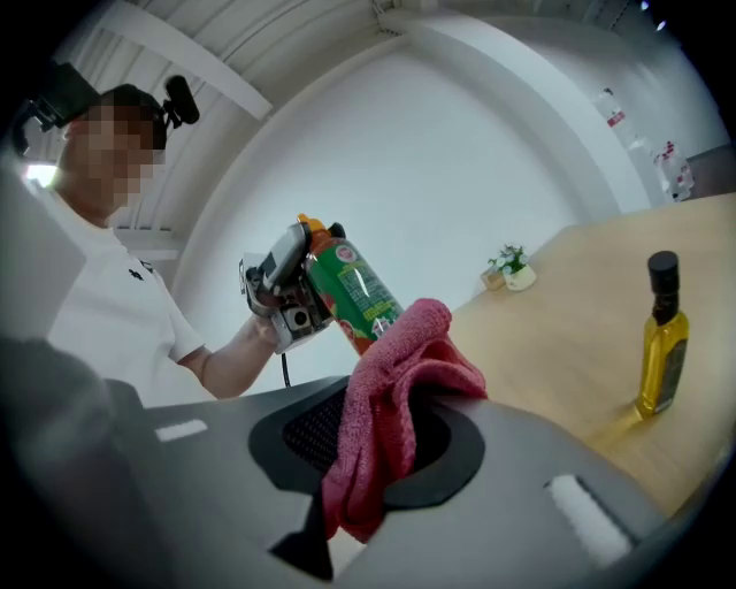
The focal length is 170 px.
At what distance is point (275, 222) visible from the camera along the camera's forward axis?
107.2 centimetres

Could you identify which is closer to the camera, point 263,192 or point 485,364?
point 485,364

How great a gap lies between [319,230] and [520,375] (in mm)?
467

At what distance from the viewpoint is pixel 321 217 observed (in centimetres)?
98.8

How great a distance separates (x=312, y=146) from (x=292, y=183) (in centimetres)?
29.0

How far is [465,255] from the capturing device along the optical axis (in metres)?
0.83

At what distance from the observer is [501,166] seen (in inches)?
27.64

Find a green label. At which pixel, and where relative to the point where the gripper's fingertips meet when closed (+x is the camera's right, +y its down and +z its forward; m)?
(353, 289), offset (-0.005, -0.055, 0.023)

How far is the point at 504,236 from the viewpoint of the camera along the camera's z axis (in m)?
0.76

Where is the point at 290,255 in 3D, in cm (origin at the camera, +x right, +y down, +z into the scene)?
(-7.1, -3.2, 14.5)

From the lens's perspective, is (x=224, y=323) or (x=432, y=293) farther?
(x=224, y=323)

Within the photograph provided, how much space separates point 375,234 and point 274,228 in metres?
0.72

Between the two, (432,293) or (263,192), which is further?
(263,192)

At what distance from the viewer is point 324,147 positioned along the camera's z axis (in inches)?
36.40

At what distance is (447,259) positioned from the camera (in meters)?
0.85

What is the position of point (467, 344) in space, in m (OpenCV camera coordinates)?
(0.337, 0.183, 0.539)

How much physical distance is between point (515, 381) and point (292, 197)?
4.527ft

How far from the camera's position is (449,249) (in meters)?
0.85

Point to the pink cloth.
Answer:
[390,406]
